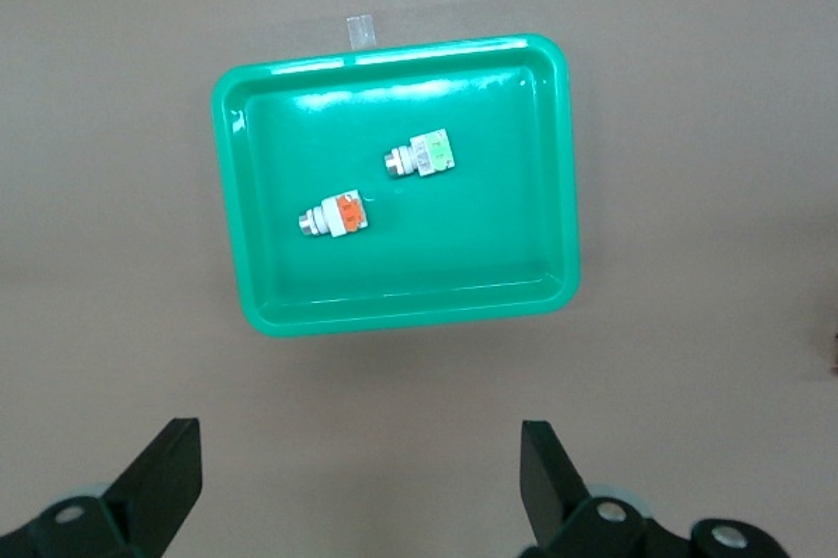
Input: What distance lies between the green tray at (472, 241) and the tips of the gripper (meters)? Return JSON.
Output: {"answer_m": 0.396}
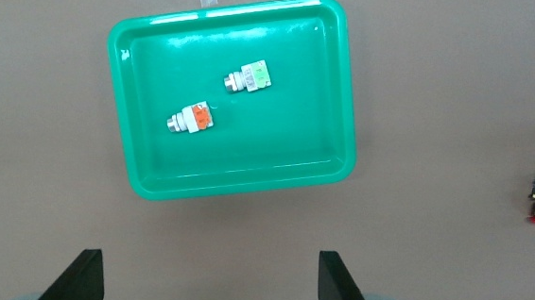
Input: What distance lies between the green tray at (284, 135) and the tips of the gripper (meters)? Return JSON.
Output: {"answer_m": 0.396}
